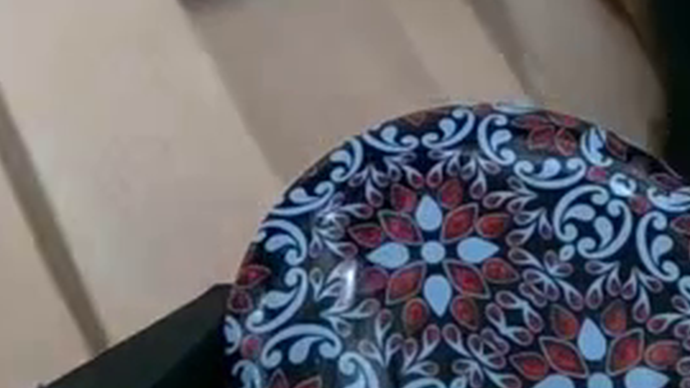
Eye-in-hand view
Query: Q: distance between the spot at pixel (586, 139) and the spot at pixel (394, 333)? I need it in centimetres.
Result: I get 3 centimetres.
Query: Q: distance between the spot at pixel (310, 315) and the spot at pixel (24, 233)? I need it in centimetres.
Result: I get 12 centimetres.
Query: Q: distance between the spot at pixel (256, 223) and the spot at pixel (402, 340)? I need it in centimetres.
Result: I get 11 centimetres.
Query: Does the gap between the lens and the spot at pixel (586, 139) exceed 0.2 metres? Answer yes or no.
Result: No
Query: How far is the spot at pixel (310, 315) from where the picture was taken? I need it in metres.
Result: Roughly 0.09 metres.
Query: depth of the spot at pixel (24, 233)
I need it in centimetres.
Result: Somewhere near 19 centimetres.
